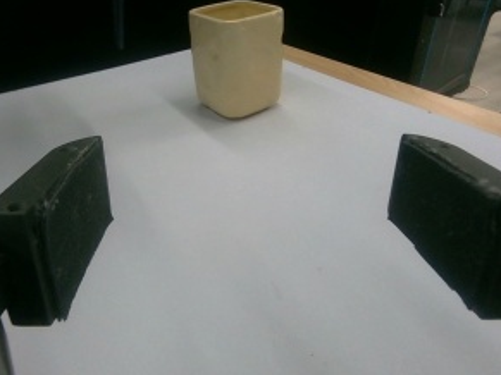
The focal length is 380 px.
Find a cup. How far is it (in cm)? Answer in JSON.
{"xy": [235, 55], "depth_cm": 37.9}
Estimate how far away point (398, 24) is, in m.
1.364
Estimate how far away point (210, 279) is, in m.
0.244
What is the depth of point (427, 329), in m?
0.205
